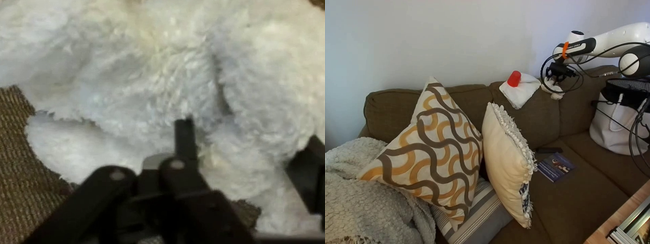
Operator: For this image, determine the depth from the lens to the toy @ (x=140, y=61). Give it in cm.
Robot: The toy @ (x=140, y=61) sits about 14.1cm away.
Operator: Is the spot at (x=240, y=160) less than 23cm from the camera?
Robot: Yes.
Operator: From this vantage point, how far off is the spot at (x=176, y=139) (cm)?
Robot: 14.7cm.
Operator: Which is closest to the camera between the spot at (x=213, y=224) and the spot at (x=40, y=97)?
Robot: The closer one is the spot at (x=213, y=224).
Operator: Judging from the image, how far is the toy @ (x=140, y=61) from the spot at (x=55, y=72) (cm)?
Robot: About 3.2cm apart.
